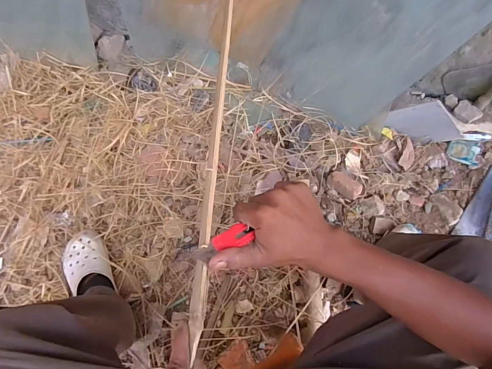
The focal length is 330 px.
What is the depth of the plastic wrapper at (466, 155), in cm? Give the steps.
Endpoints: (445, 153), (481, 153)
Physical size ≈ 10.8 cm
Apparent size = 481 - 445 = 36 px
Distance from the camera = focal length × physical size / apparent size = 330 × 10.8 / 36 = 99.0 cm
